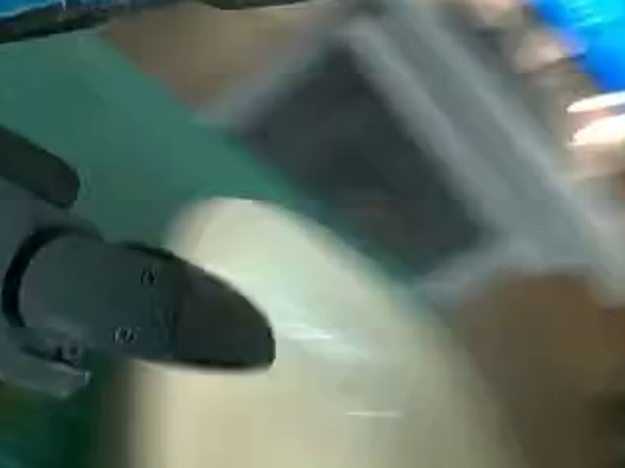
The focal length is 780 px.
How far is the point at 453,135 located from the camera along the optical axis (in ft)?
4.367

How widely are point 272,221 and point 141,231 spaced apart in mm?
69

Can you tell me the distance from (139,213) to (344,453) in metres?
0.170

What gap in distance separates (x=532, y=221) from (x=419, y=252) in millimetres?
298

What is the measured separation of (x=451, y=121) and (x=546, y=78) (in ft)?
1.497

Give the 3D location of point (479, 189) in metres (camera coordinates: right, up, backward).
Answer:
(0.280, 0.079, -1.356)

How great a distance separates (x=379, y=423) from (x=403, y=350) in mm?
42

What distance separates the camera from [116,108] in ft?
1.415

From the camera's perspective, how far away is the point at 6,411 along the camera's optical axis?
276 mm

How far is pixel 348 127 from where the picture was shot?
4.826ft

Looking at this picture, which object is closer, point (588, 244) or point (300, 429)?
point (300, 429)

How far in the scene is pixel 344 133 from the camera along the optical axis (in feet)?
4.855

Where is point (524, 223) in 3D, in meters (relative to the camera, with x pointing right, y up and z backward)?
(0.353, 0.022, -1.353)

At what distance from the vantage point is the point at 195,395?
1.186ft

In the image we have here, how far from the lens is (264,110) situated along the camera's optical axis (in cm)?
148.1

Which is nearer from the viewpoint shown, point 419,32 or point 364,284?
point 364,284

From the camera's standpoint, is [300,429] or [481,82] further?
[481,82]

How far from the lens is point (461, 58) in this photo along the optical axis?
1295 mm

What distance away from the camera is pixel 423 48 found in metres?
1.284

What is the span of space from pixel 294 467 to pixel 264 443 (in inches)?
0.85

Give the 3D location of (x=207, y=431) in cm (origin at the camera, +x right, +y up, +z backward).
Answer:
(-4.7, -8.7, -35.6)
